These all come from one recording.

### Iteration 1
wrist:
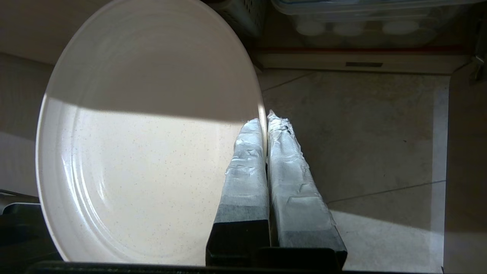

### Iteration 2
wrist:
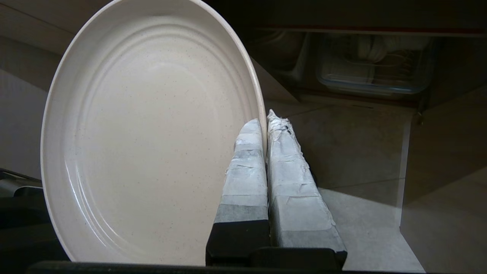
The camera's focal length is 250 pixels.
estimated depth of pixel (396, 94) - 791 mm
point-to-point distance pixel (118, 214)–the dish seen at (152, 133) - 69 mm
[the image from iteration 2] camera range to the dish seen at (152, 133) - 182 mm
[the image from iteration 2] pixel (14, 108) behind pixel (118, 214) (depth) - 664 mm
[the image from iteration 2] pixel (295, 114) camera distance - 1062 mm
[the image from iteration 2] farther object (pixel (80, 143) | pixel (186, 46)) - pixel (80, 143)
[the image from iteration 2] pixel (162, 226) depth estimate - 175 mm
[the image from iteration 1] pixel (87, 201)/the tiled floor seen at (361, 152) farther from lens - the tiled floor seen at (361, 152)
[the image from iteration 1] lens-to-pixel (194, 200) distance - 170 mm
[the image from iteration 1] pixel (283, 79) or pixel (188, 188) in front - pixel (188, 188)
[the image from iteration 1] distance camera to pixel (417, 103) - 559 mm
